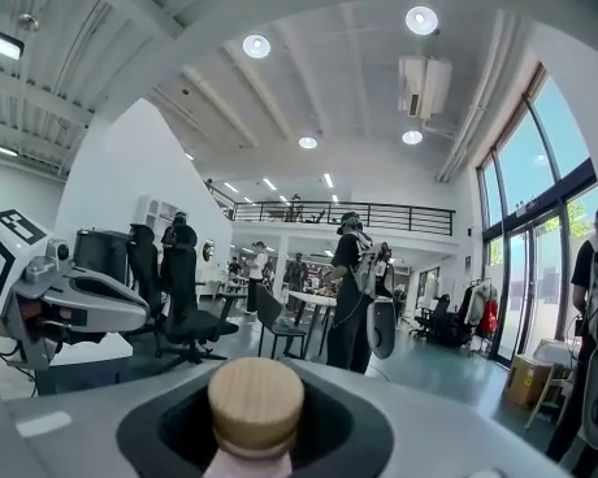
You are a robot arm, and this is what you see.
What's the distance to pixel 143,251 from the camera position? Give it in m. 1.31 m
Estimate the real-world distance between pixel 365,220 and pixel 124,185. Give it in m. 6.04 m
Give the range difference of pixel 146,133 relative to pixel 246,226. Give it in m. -3.87 m
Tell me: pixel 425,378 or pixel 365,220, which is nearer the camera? pixel 425,378
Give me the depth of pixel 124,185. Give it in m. 2.17 m
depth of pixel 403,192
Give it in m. 5.86 m
